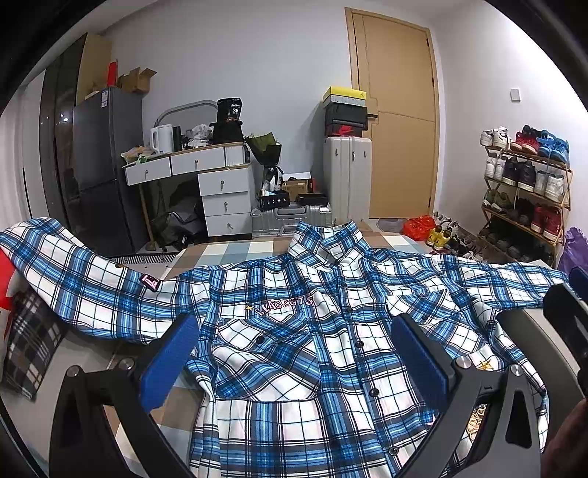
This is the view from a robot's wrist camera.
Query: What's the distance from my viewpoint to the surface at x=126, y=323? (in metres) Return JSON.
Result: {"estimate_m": 0.25}
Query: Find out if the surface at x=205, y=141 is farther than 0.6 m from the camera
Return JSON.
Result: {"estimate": true}
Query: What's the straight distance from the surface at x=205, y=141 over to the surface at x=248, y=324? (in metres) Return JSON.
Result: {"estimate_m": 1.40}
